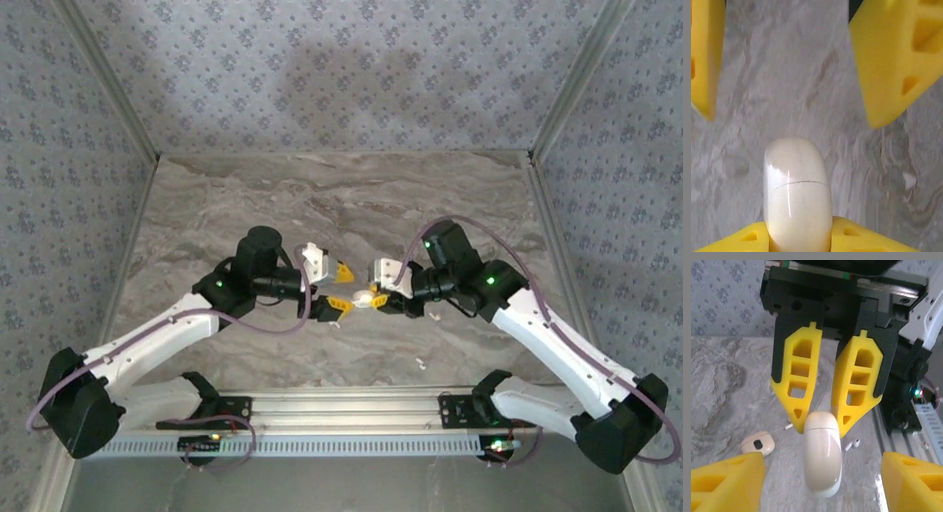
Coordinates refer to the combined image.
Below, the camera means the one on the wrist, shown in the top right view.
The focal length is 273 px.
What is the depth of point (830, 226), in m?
0.083
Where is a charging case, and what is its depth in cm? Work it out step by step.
Pixel: (795, 194)
Edges: (763, 207), (831, 207)
Apparent span = 831 - 763 = 68 px
Physical span: about 2.1 cm
Distance from the camera = focal length * physical span / apparent span = 273 * 2.1 / 68 = 8.4 cm
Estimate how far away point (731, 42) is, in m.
0.421
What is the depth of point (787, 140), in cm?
9.4
